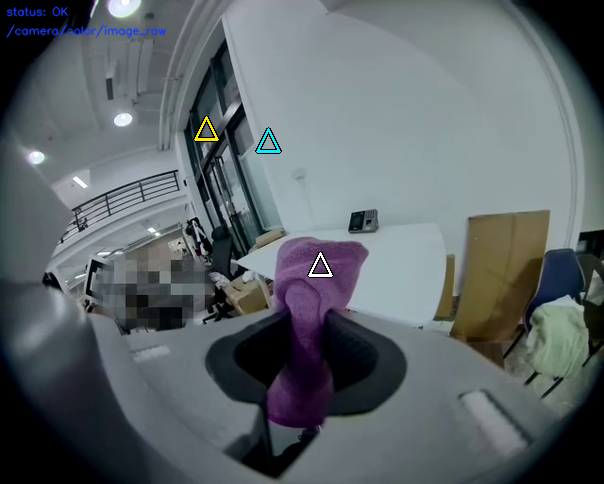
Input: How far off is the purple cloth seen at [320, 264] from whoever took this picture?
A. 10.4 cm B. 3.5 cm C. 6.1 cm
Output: A
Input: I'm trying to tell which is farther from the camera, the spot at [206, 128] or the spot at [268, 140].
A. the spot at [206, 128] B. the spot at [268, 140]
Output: A
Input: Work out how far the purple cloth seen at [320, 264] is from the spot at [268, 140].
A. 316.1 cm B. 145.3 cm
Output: B
